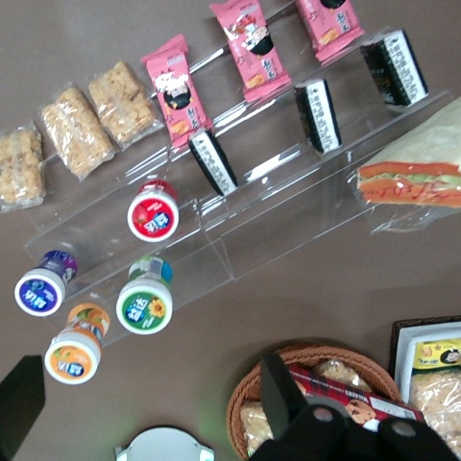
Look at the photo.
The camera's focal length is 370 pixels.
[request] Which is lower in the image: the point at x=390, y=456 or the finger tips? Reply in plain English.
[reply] In the image, the point at x=390, y=456 appears lower than the finger tips.
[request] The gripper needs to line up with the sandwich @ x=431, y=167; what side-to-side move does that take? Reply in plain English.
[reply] Lining my fingers up with the sandwich @ x=431, y=167 takes a sideways move of 8.8 in right.
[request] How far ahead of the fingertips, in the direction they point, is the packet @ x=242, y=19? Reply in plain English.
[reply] The forward distance from the fingertips along the gripper's pointing direction to the packet @ x=242, y=19 is 12.2 in.
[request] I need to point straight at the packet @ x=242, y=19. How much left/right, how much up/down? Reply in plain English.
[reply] To face the packet @ x=242, y=19 head-on, the hand should translate 3.2 in right and 10.3 in up.
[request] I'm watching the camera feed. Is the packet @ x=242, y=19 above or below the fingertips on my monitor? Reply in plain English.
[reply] The packet @ x=242, y=19 appears above the fingertips in the photo.
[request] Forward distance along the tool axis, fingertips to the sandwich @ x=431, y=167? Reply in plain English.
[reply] The forward distance from the fingertips along the gripper's pointing direction to the sandwich @ x=431, y=167 is 6.7 in.
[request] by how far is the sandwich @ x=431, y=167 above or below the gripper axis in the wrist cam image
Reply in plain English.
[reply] In gripper coordinates, the vertical delta from the gripper's pointing axis to the sandwich @ x=431, y=167 is 3.4 in up.
